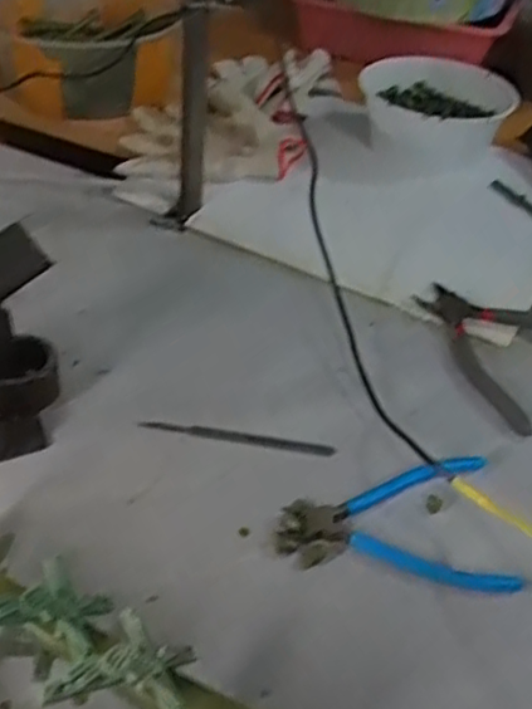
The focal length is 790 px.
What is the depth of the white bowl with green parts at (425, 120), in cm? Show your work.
Edge pixels: (364, 104), (520, 104)
Physical span: about 17.8 cm
Span in pixels = 520 - 364 = 156 px
Depth = focal length * physical span / span in pixels = 790 * 17.8 / 156 = 90.1 cm
